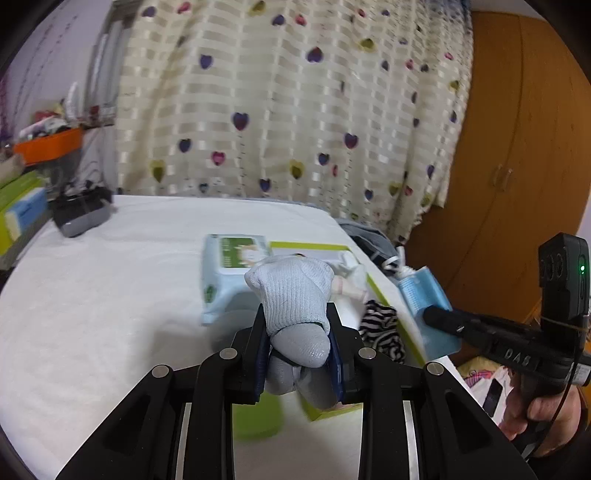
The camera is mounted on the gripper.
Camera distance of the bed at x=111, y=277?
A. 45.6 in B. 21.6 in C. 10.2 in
C
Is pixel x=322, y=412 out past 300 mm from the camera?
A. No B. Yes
A
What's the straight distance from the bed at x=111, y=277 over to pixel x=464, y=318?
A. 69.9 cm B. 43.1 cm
B
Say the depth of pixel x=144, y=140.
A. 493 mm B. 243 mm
A
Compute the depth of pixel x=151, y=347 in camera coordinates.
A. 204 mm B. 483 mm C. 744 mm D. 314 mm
A
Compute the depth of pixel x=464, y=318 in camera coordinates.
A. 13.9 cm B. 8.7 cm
A
